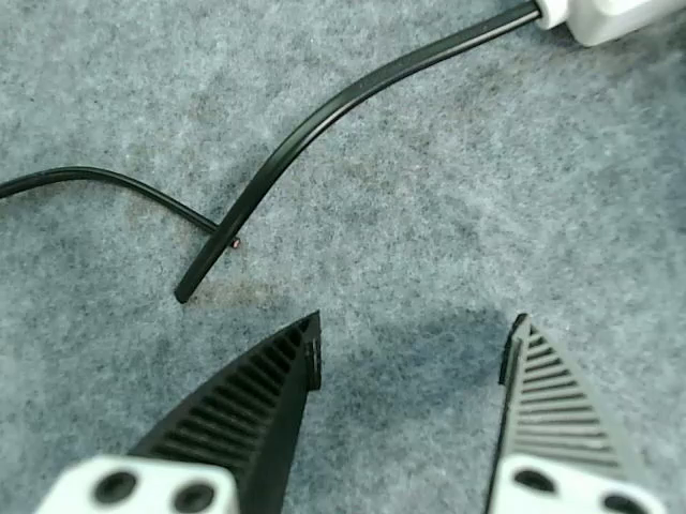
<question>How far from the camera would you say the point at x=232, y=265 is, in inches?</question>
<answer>Roughly 5.5 inches.</answer>
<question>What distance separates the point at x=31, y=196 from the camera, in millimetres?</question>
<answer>Roughly 150 millimetres.</answer>
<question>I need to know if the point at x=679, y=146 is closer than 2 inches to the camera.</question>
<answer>No.</answer>
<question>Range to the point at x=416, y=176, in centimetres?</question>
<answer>Roughly 13.2 centimetres.</answer>
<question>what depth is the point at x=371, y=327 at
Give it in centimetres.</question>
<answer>Roughly 13.1 centimetres.</answer>
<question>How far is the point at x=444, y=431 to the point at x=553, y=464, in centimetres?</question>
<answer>Roughly 5.4 centimetres.</answer>
